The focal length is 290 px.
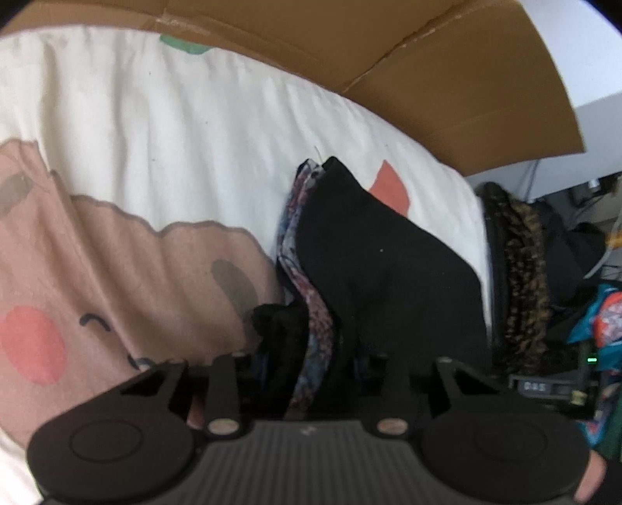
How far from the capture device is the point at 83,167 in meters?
0.10

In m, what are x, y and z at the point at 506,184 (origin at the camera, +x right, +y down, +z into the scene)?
(0.325, -0.149, 0.370)

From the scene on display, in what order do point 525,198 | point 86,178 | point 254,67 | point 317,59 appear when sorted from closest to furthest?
point 86,178 → point 254,67 → point 317,59 → point 525,198

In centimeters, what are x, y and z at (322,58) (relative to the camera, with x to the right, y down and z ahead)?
(1.1, -19.7, 20.3)

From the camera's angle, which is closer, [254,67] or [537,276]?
[254,67]

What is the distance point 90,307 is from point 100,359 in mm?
23

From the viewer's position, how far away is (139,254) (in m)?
0.11

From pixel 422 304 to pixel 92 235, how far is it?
0.657ft

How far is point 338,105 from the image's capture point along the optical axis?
0.690ft

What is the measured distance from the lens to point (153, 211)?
0.12 m

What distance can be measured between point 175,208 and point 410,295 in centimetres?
15.1

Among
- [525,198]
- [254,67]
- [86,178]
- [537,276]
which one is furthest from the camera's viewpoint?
[525,198]

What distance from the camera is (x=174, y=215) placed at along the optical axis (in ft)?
0.41

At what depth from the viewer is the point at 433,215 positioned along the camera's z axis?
0.26 metres

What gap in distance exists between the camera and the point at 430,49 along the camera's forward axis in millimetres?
170

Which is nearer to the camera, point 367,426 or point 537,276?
point 367,426

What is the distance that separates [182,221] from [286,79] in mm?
145

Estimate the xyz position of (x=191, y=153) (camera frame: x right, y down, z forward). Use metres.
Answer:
(-0.065, -0.066, 0.134)

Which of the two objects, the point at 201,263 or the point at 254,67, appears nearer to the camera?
the point at 201,263

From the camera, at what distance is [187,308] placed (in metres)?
0.12

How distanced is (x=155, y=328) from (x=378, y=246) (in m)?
0.14

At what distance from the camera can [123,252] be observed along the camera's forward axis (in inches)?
4.23

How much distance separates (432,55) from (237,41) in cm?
17.1
